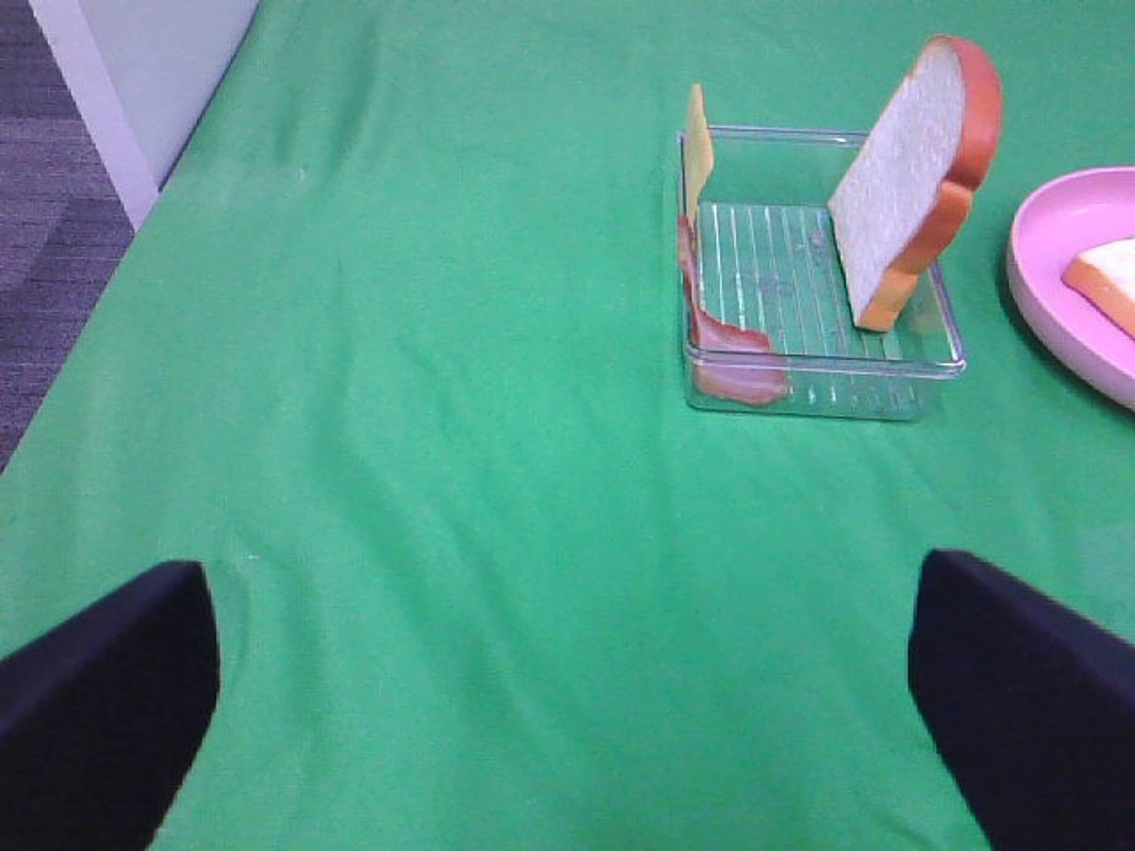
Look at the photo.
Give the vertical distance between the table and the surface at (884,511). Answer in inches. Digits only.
0.0
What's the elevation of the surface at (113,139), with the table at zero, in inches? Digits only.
1.0
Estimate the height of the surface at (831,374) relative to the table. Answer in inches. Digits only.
0.9
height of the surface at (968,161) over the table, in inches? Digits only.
4.5
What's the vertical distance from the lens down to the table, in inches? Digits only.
14.2
